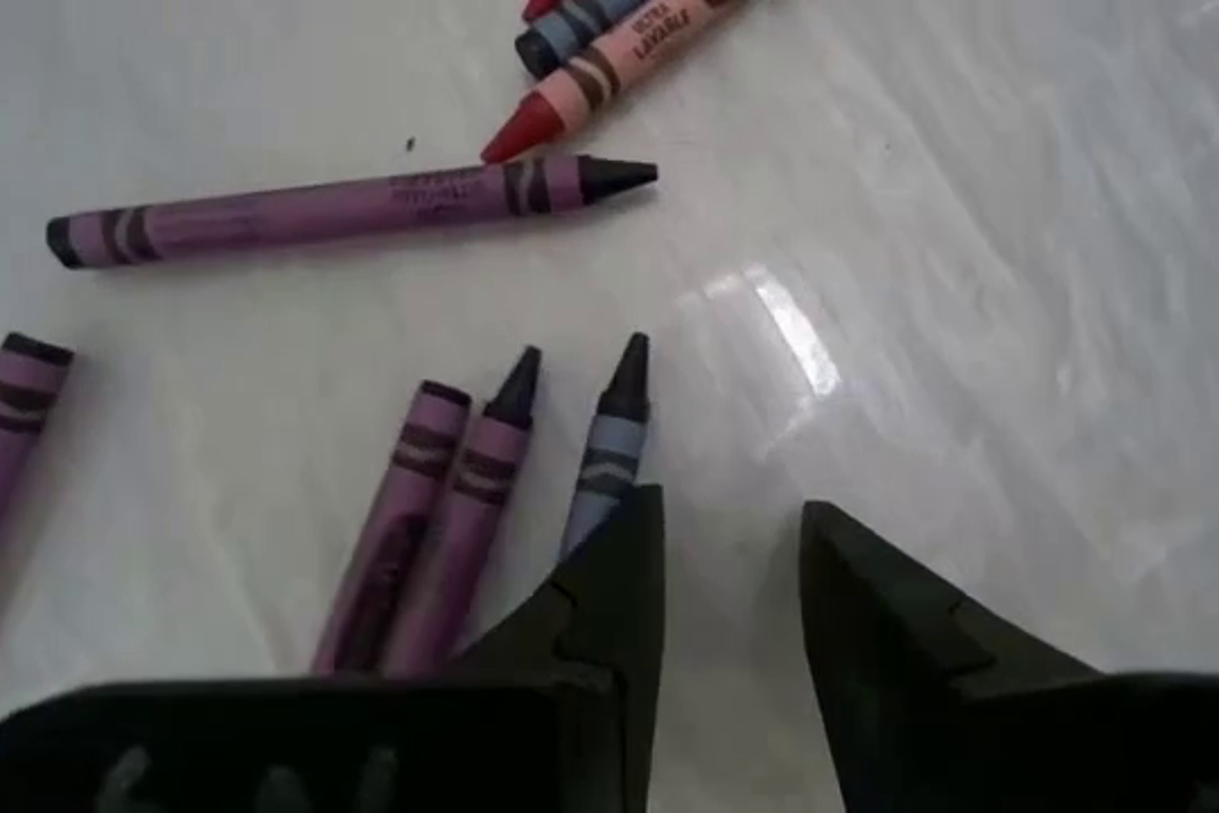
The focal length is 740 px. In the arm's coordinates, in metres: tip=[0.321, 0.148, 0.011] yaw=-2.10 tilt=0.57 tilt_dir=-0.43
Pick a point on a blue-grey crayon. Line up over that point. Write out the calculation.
Blue-grey crayon: at (601, 461)
Going straight down, the gripper lands at: (737, 534)
Error right in the image ≈ -0.019 m
Error up in the image ≈ 0.009 m
Image right, in the arm's axes = (cos(yaw), sin(yaw)) = (cos(-2.10), sin(-2.10)) = (-0.505, -0.863)
Image up, in the arm's axes = (-sin(yaw), cos(yaw)) = (0.863, -0.505)
Move = error right × image right + error up × image up = -0.019 × (-0.505, -0.863) + 0.009 × (0.863, -0.505) = (0.017, 0.012) m
Target = tip + move = (0.321, 0.148) + (0.017, 0.012) = (0.338, 0.160) m
Length of the move = √(0.017² + 0.012²) = 0.021 m
Already lined up (within 0.02 m)? 0.021 ≥ 0.02, so no
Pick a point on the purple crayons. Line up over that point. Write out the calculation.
Purple crayons: at (445, 509)
Going straight down, the gripper lands at: (737, 534)
Error right in the image ≈ -0.041 m
Error up in the image ≈ 0.003 m
Image right, in the arm's axes = (cos(yaw), sin(yaw)) = (cos(-2.10), sin(-2.10)) = (-0.505, -0.863)
Image up, in the arm's axes = (-sin(yaw), cos(yaw)) = (0.863, -0.505)
Move = error right × image right + error up × image up = -0.041 × (-0.505, -0.863) + 0.003 × (0.863, -0.505) = (0.023, 0.034) m
Target = tip + move = (0.321, 0.148) + (0.023, 0.034) = (0.344, 0.182) m
Length of the move = √(0.023² + 0.034²) = 0.041 m
Already lined up (within 0.02 m)? 0.041 ≥ 0.02, so no
